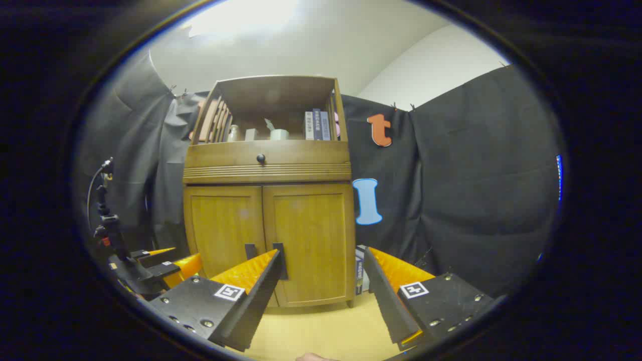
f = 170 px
Question: Estimate how far from the lens the brown wooden double-door shoe cabinet at (x=268, y=240) is. [millimeters]
Answer: 422 millimetres

Question: From this vantage point, how far off is point (x=370, y=199)? [millimeters]
Answer: 922 millimetres

Question: Distance of point (x=418, y=85) from the lens? [millimeters]
Answer: 1037 millimetres

Question: Kindly provide the distance between the brown wooden double-door shoe cabinet at (x=268, y=240) and point (x=370, y=199). [millimeters]
Answer: 676 millimetres

Question: For my depth test, please say which of point (x=352, y=82) and point (x=392, y=243) is the farther object.
Answer: point (x=352, y=82)

